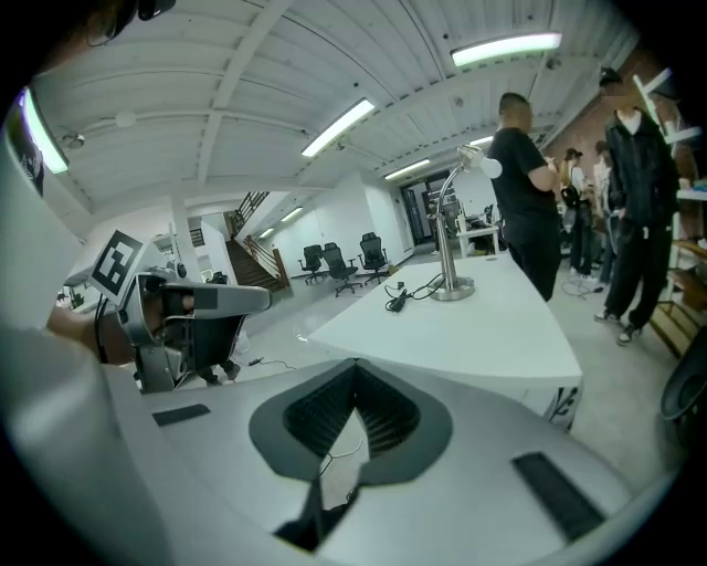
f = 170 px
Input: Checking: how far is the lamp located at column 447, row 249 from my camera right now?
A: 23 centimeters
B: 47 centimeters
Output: B: 47 centimeters
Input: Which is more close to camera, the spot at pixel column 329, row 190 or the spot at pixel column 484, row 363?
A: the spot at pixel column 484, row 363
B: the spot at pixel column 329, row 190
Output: A: the spot at pixel column 484, row 363
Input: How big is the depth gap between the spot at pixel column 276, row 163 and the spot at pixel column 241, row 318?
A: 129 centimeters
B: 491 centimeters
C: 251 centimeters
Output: C: 251 centimeters
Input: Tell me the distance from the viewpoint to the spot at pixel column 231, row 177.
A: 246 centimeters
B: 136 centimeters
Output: A: 246 centimeters
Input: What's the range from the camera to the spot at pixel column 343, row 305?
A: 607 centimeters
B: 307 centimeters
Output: B: 307 centimeters
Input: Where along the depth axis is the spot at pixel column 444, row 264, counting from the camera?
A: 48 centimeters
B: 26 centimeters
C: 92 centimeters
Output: A: 48 centimeters
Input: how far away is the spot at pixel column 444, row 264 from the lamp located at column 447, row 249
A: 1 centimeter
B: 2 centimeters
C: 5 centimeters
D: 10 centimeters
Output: C: 5 centimeters
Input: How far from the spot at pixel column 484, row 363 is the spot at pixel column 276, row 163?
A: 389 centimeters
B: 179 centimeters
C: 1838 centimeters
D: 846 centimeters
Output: A: 389 centimeters
